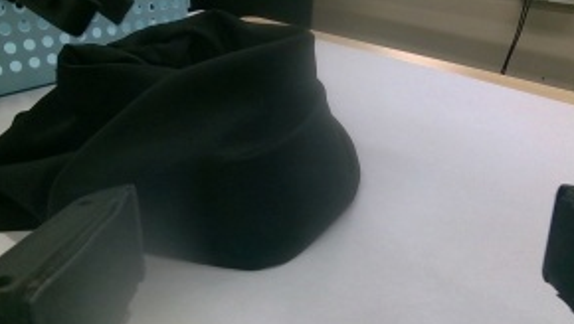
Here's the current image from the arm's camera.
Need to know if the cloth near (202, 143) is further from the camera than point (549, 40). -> No.
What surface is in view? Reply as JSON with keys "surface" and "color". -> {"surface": "tabletop", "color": "white"}
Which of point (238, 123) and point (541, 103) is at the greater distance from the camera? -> Point (541, 103).
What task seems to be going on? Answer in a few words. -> Handling or folding dark fabric
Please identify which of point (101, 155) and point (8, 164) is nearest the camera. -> Point (101, 155).
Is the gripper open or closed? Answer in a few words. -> Open
